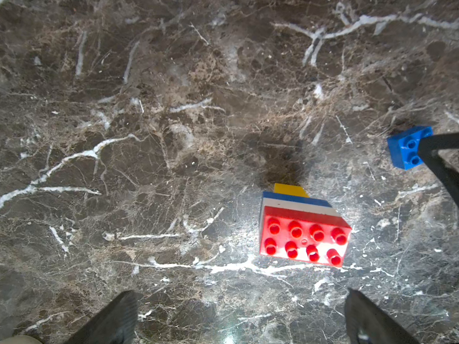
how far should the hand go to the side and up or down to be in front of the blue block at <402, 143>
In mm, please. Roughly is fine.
Right by 162 mm, up by 30 mm.
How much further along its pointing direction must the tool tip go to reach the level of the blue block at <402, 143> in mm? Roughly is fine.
141 mm.
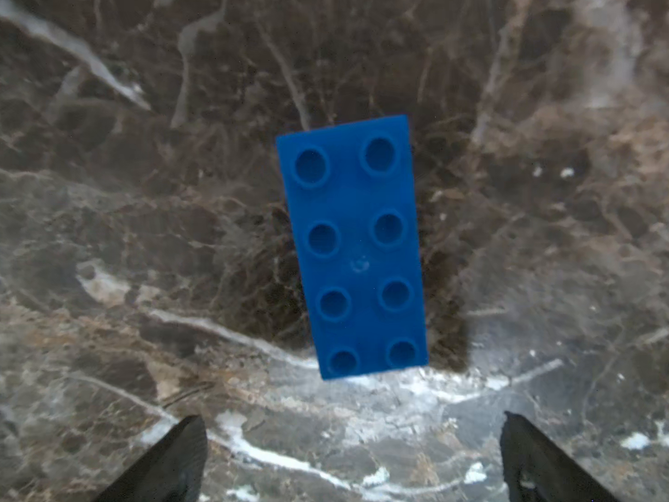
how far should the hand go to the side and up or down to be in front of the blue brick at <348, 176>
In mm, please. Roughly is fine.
Left by 1 mm, up by 70 mm.
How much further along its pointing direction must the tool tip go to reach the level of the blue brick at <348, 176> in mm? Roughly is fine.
15 mm.
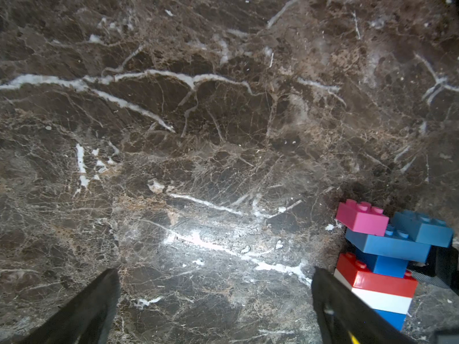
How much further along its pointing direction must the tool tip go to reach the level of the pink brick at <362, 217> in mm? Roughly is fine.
87 mm.
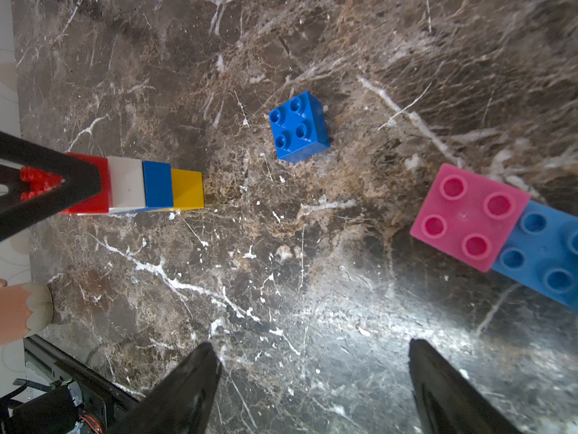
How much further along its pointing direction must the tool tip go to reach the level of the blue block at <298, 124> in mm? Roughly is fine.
95 mm.
